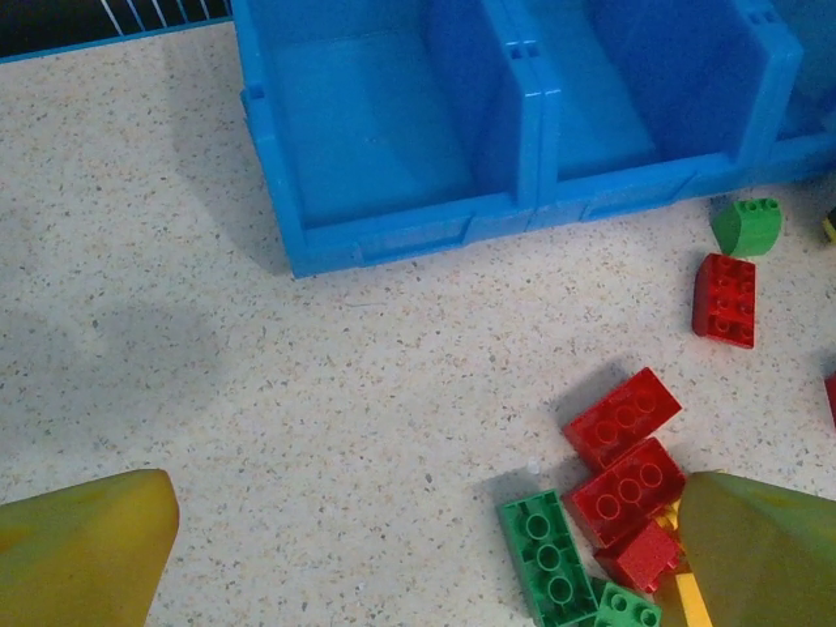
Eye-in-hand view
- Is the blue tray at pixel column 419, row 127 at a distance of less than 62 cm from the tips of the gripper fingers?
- Yes.
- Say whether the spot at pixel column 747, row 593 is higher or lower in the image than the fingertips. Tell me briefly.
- In the image, the spot at pixel column 747, row 593 appears lower than the fingertips.
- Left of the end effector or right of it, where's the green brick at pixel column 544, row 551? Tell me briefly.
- That's right.
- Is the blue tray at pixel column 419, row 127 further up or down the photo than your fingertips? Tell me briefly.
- In the photo, the blue tray at pixel column 419, row 127 appears further up.
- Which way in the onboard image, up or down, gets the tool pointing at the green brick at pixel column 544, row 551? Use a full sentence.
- Shift down, then it points at the green brick at pixel column 544, row 551.
